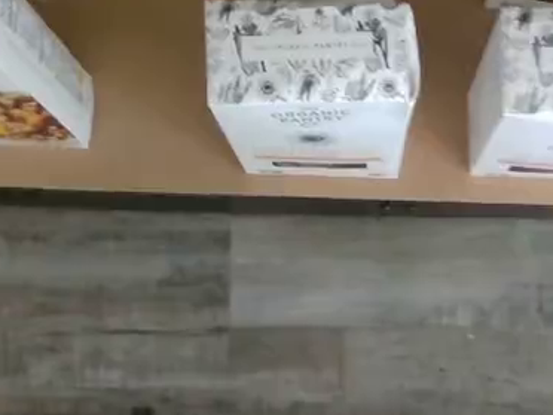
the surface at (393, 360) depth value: 0.745 meters
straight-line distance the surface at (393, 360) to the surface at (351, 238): 0.111 meters
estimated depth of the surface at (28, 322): 0.783 meters
